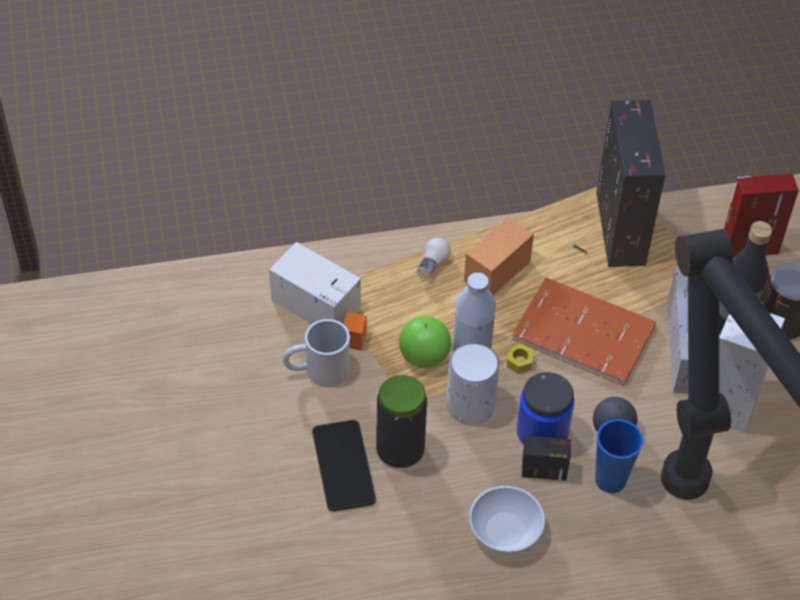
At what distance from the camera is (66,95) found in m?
4.13

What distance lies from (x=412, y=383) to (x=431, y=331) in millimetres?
167

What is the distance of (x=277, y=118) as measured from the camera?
13.424 feet

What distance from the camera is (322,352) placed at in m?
2.49

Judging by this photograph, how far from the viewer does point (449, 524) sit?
7.573 ft

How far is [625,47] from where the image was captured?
427.7 centimetres

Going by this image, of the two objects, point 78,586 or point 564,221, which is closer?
point 78,586

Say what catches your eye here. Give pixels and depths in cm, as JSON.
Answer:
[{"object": "nut", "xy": [520, 352], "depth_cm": 248.6}, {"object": "box", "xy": [500, 254], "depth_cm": 252.8}]

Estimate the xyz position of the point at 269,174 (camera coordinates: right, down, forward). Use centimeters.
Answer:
(-32.2, -31.0, 397.2)

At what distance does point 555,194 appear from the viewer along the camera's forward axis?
3947mm

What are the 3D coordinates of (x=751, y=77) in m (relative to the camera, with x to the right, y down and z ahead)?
(0.920, -0.582, 4.214)

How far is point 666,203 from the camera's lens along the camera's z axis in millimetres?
2698

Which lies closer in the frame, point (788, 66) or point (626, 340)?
point (626, 340)

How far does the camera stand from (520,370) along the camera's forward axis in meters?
2.47

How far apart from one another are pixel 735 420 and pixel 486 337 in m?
0.39

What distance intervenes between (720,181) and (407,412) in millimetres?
1952

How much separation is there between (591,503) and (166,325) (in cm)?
71.7

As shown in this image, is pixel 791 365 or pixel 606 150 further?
pixel 606 150
